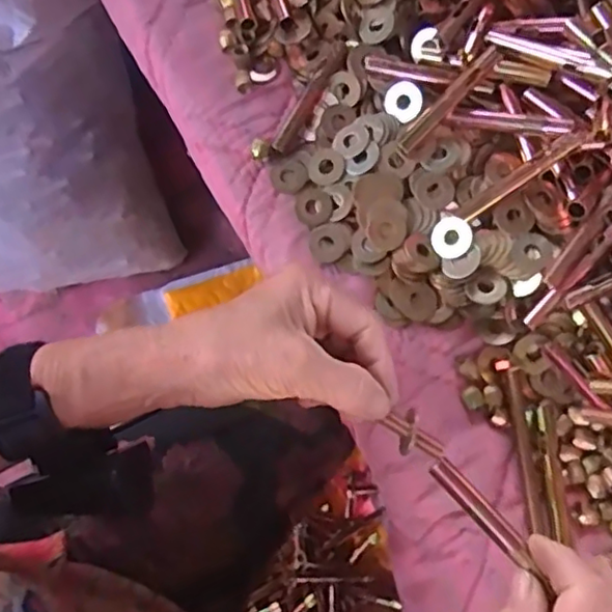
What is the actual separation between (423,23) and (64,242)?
53.4 centimetres

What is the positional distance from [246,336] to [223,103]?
0.208 m

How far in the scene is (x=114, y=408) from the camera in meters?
0.331

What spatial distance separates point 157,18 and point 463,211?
0.835 ft

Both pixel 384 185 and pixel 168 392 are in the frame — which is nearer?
pixel 168 392

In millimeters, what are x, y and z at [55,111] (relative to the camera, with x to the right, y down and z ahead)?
(-265, -206, 692)

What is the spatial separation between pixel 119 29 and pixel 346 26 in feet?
0.549

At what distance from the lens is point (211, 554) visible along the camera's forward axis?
44.7 cm

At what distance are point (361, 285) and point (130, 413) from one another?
0.168m

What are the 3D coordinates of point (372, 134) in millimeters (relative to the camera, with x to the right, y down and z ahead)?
(44, -112, 433)

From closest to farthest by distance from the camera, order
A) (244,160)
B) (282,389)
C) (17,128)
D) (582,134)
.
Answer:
(282,389)
(582,134)
(244,160)
(17,128)

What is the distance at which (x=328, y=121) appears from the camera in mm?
445

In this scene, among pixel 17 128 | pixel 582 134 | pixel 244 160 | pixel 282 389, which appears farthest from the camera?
pixel 17 128

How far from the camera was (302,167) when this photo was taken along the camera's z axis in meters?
0.440

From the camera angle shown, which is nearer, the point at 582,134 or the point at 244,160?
the point at 582,134

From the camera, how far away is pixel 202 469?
0.431 meters

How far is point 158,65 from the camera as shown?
18.49 inches

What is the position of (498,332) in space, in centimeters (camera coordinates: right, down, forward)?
(12.1, 1.7, 41.7)

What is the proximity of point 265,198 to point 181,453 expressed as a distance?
17.8cm

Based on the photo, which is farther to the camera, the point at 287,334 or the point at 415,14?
the point at 415,14

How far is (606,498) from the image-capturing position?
38.8 centimetres

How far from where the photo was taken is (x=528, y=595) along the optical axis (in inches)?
12.07

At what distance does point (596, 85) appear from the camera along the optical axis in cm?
39.9
